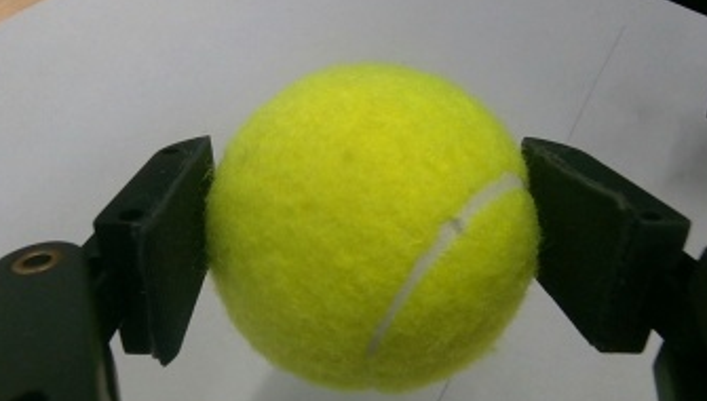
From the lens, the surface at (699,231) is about 248 mm away.
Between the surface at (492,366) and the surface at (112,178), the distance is 187 mm.
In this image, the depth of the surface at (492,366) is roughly 188 mm.
